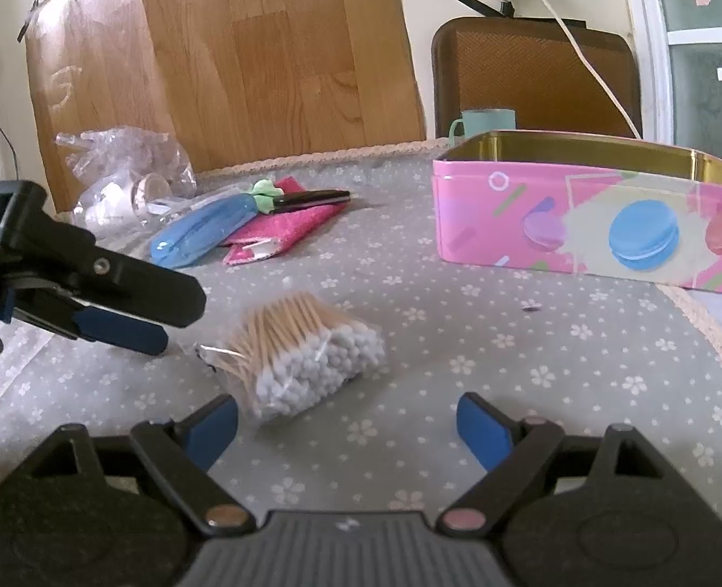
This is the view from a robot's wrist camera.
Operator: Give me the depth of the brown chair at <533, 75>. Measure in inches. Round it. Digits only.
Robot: 20
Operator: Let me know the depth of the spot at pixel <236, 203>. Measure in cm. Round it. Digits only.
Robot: 40
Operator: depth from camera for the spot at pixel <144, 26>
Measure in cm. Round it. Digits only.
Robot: 49
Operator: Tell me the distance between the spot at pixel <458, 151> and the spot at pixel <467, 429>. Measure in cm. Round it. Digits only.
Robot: 25
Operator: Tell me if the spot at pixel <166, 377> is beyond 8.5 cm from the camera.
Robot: yes
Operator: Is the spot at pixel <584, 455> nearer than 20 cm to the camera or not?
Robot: yes
